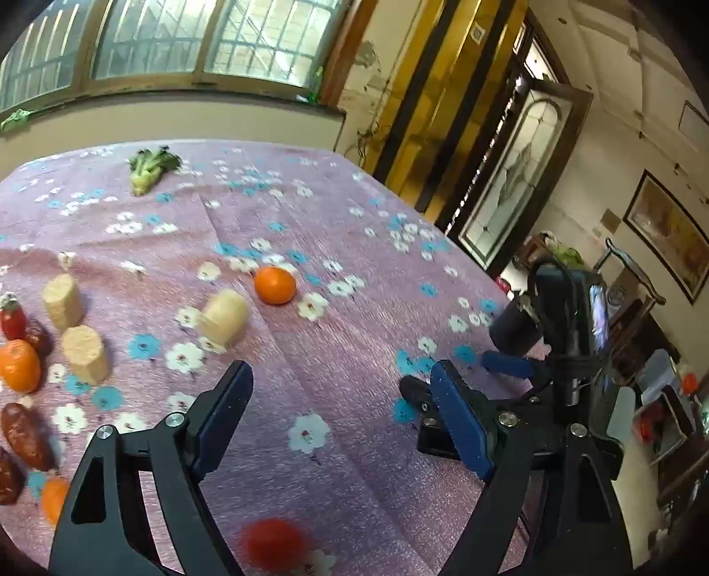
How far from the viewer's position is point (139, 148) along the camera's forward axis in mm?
377

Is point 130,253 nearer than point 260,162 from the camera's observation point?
Yes

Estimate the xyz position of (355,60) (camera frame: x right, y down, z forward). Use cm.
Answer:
(7.0, -115.1, 100.3)

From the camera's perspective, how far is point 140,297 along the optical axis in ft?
0.556

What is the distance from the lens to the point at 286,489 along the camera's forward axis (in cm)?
11.4

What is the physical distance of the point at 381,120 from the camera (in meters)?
1.308

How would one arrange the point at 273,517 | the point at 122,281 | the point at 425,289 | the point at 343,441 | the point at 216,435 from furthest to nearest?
1. the point at 425,289
2. the point at 122,281
3. the point at 343,441
4. the point at 273,517
5. the point at 216,435

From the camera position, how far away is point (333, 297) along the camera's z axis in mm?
228

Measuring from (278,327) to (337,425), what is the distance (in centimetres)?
8.1

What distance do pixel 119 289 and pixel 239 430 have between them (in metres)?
0.148

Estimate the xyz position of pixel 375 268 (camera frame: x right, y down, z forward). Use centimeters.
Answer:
(3.5, -2.2, 27.6)

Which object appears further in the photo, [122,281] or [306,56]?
[306,56]

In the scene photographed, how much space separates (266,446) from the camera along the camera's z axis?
12.9 centimetres

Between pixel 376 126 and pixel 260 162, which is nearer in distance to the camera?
pixel 260 162

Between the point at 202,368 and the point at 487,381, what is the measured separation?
223 millimetres

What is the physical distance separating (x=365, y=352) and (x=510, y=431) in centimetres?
13.9

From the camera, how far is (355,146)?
139.8cm

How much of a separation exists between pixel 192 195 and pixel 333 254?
0.198 meters

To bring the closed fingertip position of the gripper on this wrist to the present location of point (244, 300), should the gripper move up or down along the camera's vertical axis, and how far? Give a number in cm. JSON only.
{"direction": "up", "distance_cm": 2.8}

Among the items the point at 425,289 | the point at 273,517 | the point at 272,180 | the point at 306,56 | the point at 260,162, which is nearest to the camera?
the point at 273,517

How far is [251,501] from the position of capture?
103 millimetres

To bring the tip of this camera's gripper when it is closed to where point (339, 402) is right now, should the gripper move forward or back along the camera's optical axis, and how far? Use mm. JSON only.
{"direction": "forward", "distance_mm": 31}

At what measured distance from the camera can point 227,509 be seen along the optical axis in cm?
9.6

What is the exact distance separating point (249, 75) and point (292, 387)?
4.779 ft

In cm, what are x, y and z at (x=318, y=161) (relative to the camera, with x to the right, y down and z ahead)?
(-4.5, -25.4, 49.6)

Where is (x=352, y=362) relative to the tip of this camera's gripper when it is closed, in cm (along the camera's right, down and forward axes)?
(0.8, 1.5, 5.7)

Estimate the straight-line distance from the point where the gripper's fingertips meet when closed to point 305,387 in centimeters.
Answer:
4.7
